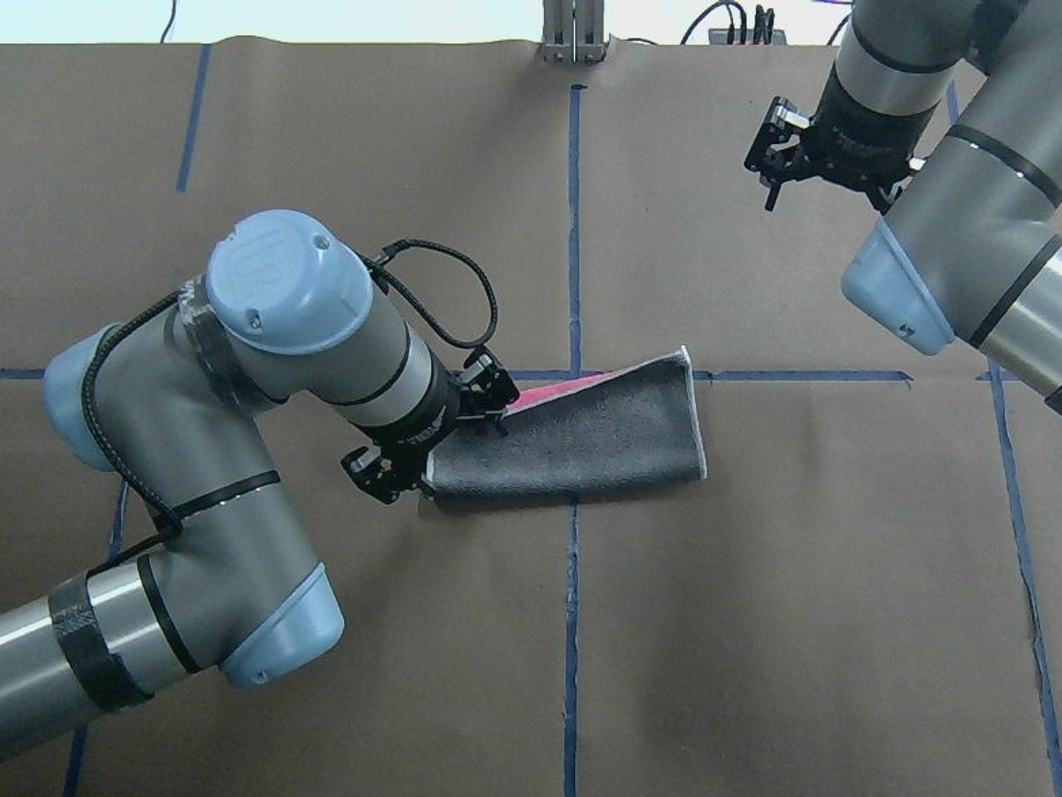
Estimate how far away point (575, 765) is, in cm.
77.1
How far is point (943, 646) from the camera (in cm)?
81.1
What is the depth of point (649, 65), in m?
1.027
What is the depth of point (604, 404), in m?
0.880
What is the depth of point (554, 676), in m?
0.796
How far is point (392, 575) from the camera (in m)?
0.826
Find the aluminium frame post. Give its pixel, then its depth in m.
(573, 30), 0.992 m
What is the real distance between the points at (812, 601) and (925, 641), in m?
0.101
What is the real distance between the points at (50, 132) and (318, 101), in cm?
27.6
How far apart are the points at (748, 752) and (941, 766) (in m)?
0.158
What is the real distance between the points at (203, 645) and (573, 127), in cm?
68.4
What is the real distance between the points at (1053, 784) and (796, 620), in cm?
23.8
